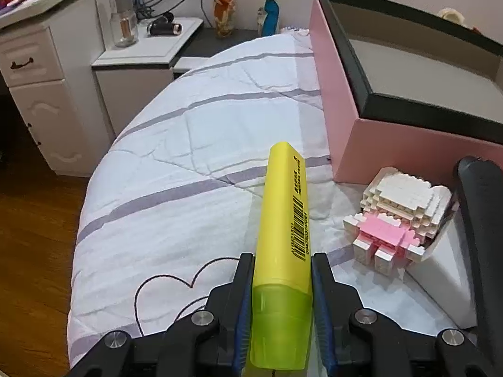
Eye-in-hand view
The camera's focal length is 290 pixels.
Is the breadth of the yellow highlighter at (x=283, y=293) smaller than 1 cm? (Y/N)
N

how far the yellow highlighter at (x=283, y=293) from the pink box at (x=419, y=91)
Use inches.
9.2 in

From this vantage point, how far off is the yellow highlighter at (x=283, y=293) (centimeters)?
9.6 cm

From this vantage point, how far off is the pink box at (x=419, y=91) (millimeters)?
242 mm

